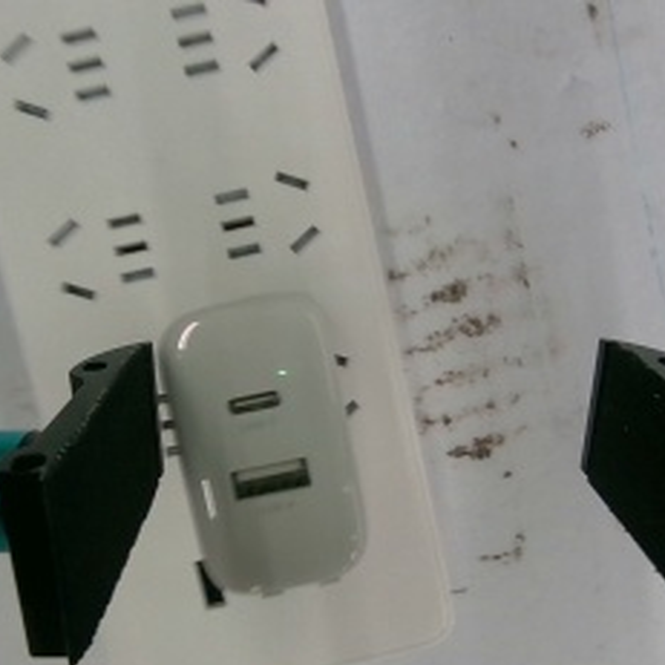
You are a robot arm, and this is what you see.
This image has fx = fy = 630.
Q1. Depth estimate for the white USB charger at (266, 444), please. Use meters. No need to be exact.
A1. 0.14

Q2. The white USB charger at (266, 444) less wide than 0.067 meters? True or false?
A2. true

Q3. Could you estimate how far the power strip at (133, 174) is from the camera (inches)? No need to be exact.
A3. 6

